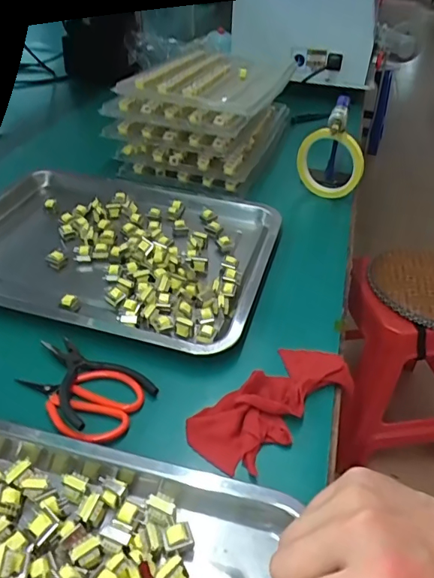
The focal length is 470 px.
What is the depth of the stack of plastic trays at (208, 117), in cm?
78.7
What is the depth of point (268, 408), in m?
0.399
